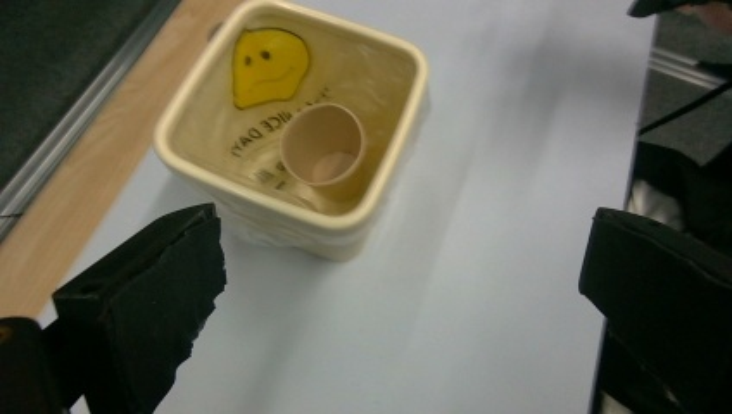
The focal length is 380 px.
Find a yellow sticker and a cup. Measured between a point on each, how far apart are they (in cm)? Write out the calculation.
Yellow sticker: pixel (270, 50), depth ~ 31.4 cm
Cup: pixel (323, 137), depth ~ 36.5 cm
Difference in the image plane ~ 7.4 cm
Depth difference = 36.5 - 31.4 = 5.1 cm
Distance = sqrt(difference in the image plane**2 + depth difference**2) = sqrt(7.4**2 + 5.1**2) = 9.0 cm
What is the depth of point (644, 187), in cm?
43.6
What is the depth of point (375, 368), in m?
0.340
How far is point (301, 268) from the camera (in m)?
0.371
